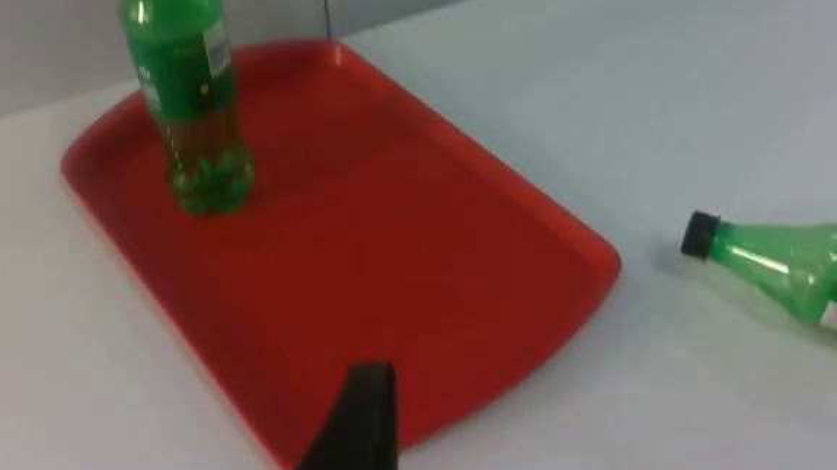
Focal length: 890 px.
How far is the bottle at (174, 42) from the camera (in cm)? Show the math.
Actual size ≈ 5.7 cm
Opposite edges: (132, 50), (226, 33)
Apparent size = √((226 - 132)² + (50 - 33)²) = 96 px
Depth = focal length · actual size / apparent size = 890 · 5.7 / 96 = 52.8 cm
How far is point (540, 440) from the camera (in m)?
0.501
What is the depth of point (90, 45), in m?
0.729
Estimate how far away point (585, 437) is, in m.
0.501
